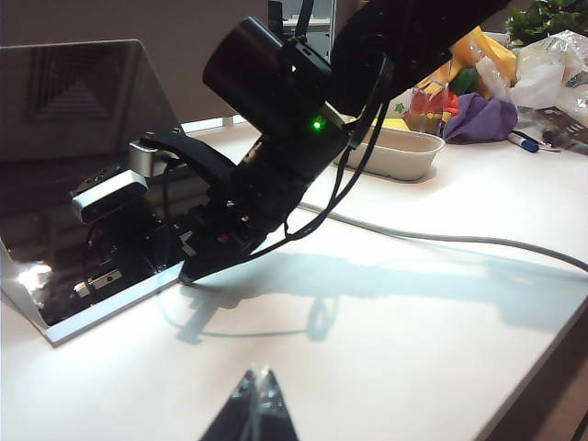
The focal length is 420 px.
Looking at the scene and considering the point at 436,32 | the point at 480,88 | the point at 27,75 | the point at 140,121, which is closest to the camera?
the point at 436,32

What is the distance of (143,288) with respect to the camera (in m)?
0.37

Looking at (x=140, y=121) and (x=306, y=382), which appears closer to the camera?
(x=306, y=382)

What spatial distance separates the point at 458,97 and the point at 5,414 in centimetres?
80.7

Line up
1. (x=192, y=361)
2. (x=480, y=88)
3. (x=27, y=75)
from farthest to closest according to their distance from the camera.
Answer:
(x=480, y=88)
(x=27, y=75)
(x=192, y=361)

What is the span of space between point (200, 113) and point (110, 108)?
0.41 meters

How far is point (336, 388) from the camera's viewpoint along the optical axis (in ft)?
0.94

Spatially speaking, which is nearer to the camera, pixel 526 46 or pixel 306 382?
pixel 306 382

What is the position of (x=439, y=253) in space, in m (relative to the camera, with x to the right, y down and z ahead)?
(0.149, 0.034, 0.450)

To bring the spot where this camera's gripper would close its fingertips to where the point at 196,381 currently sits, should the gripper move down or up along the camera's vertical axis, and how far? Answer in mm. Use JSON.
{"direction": "down", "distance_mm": 72}

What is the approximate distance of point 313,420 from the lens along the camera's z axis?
0.27m

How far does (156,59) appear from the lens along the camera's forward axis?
2.311ft

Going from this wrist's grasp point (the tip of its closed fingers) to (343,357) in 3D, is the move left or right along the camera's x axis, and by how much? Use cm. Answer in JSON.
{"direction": "right", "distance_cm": 4.0}

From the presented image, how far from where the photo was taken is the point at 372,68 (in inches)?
10.73

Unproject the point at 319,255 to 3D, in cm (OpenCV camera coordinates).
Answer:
(1.8, 3.6, 43.5)

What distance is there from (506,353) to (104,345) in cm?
30.5

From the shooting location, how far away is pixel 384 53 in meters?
0.27

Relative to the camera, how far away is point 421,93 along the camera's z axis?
77.0 centimetres

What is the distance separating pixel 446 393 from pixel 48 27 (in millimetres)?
665

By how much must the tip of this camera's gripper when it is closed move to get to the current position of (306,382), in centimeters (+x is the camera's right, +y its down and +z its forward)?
(1.2, 7.4, 19.6)

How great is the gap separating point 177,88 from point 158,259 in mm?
454

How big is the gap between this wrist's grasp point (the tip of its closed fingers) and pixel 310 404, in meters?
0.20

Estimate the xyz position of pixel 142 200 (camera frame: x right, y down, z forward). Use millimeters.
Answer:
(-156, -21, 411)

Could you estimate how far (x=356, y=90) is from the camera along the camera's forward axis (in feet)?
0.93

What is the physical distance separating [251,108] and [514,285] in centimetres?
29.9

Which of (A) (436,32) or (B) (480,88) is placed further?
(B) (480,88)

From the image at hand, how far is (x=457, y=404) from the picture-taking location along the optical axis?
0.918 feet
